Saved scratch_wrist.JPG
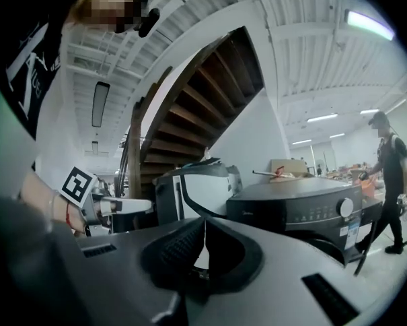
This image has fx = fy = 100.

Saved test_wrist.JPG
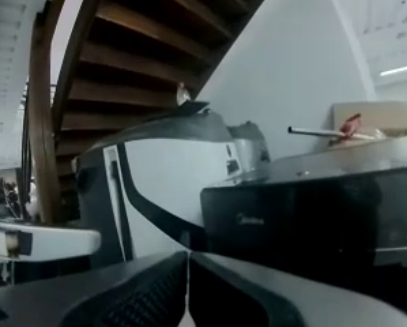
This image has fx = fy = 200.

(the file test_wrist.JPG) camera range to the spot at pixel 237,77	1.8 metres
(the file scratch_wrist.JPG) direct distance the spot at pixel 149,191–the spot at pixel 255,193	1.9 metres
